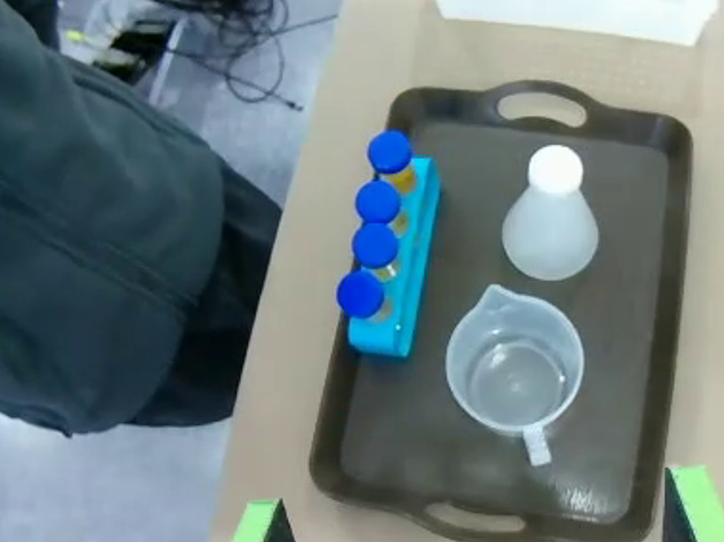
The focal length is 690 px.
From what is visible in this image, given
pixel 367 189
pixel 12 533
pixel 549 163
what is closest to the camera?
pixel 549 163

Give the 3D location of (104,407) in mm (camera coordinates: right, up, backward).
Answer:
(-256, -131, -646)

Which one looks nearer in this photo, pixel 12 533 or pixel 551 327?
pixel 551 327

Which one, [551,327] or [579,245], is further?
[579,245]

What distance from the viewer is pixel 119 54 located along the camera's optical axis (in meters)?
1.756

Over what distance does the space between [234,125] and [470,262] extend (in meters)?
1.360

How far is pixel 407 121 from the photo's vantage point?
0.664 m

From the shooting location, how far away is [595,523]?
20.43 inches

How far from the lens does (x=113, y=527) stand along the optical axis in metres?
1.549

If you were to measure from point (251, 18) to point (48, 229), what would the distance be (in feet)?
5.185

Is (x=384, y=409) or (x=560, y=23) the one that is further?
(x=560, y=23)

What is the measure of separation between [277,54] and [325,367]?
144.1cm

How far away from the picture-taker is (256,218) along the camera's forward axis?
0.855m

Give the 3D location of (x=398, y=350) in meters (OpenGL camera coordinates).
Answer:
(0.030, -0.065, -0.567)

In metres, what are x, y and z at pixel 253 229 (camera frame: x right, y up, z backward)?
(-0.132, 0.050, -0.835)

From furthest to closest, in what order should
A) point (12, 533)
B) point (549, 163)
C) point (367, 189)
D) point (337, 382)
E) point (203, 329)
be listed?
point (12, 533) → point (203, 329) → point (337, 382) → point (367, 189) → point (549, 163)

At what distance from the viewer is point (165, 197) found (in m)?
0.637

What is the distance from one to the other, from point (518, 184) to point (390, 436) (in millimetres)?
257

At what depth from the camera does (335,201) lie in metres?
0.669

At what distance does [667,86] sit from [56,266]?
0.591 meters

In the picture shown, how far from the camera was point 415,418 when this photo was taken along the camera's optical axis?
0.583 meters

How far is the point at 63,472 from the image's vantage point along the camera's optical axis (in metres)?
1.632

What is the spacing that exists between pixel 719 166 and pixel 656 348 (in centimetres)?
19.4
